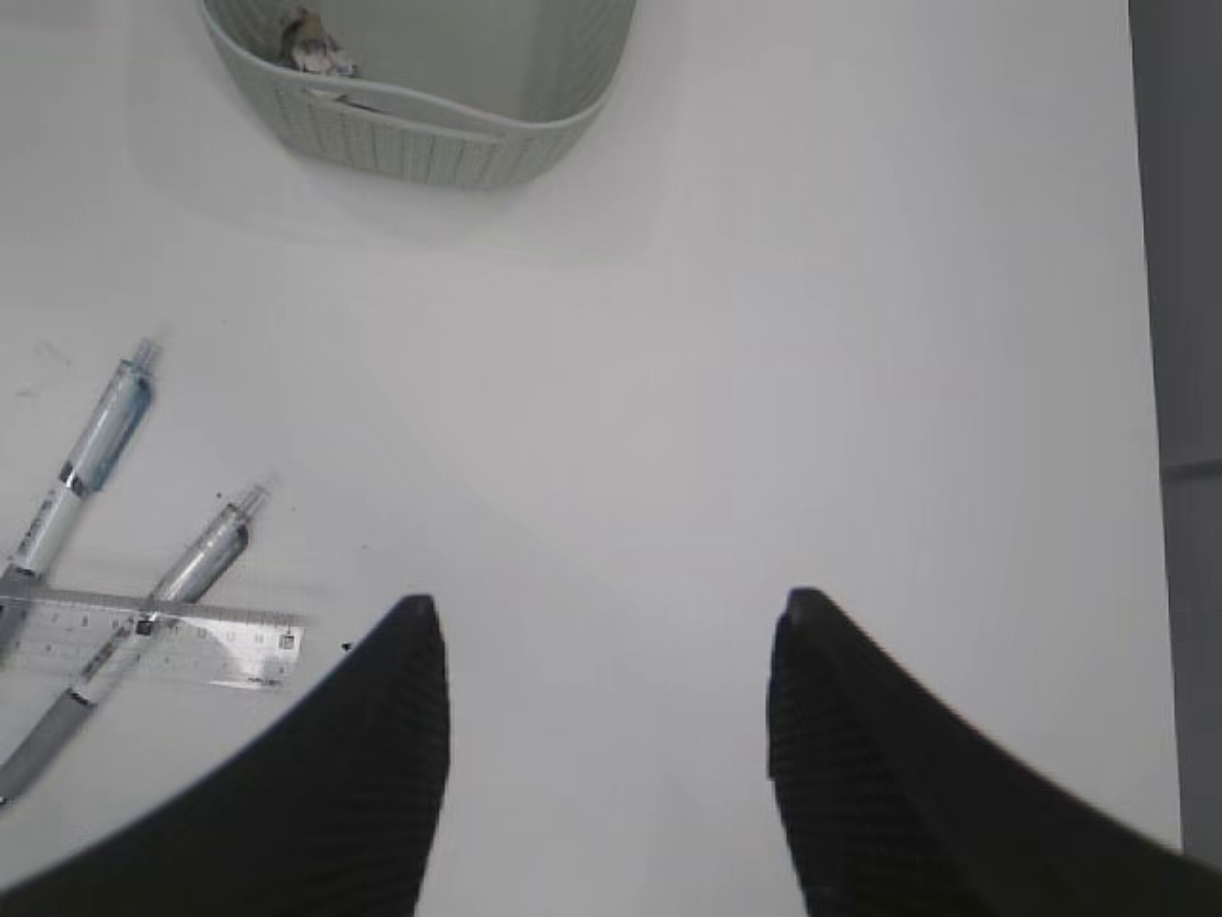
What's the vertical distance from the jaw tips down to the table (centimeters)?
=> ~27.6 centimetres.
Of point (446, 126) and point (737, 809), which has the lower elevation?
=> Point (737, 809).
